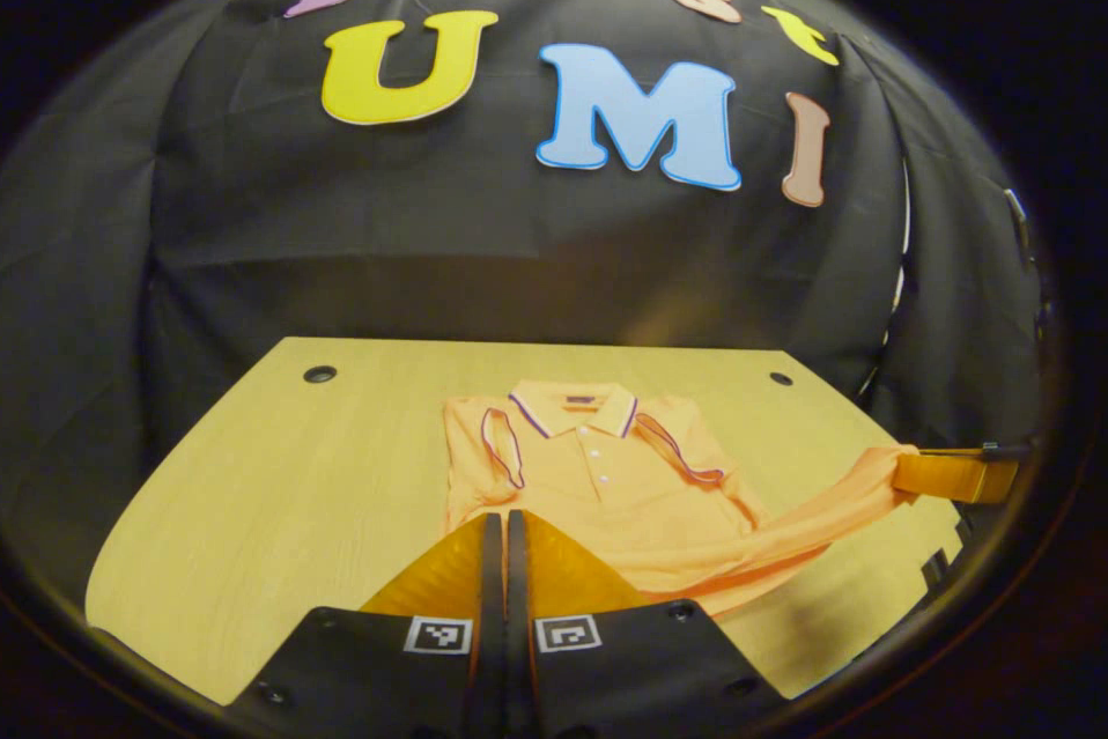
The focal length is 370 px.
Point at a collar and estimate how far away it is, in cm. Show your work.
Location: (540, 399)
Endpoints: (519, 408), (635, 412)
Size in the image = √((635 − 519)² + (412 − 408)²) = 116 px
Real size ≈ 16.8 cm
Depth = focal length × real size / size in the image = 370 × 16.8 / 116 = 53.6 cm
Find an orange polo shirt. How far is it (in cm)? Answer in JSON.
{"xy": [607, 459], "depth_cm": 42.1}
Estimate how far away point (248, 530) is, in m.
0.266
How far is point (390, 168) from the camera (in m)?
0.560
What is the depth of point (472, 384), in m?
0.578
